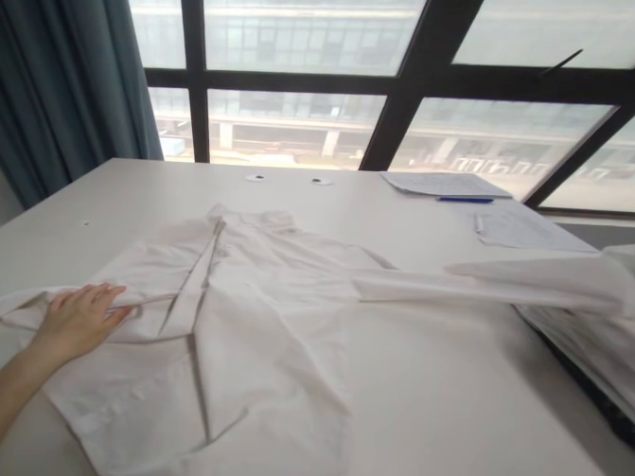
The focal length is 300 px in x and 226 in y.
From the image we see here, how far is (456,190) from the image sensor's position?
3.326 feet

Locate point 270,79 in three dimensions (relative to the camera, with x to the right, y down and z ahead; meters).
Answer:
(-0.202, -0.795, 1.262)

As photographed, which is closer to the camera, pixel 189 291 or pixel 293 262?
pixel 189 291

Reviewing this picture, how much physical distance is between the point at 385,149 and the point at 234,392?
1.439 metres

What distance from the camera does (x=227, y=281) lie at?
399 millimetres

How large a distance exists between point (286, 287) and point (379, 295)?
0.139 meters

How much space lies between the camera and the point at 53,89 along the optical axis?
0.945m

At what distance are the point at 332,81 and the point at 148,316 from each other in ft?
4.366

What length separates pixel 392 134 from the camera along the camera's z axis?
1.441m

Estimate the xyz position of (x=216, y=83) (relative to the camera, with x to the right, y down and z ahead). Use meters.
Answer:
(-0.395, -0.773, 1.193)

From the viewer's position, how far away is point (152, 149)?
1.169m

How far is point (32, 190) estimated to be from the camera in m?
1.058

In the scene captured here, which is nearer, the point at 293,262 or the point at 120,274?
the point at 120,274

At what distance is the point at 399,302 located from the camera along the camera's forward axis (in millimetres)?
470

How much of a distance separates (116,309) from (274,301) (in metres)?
0.219

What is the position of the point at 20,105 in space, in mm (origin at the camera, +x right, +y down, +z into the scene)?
(-1049, -642, 922)

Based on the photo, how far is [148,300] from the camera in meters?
0.351

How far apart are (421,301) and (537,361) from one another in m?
0.153

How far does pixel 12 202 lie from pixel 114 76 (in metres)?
0.787

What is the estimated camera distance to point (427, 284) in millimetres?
511
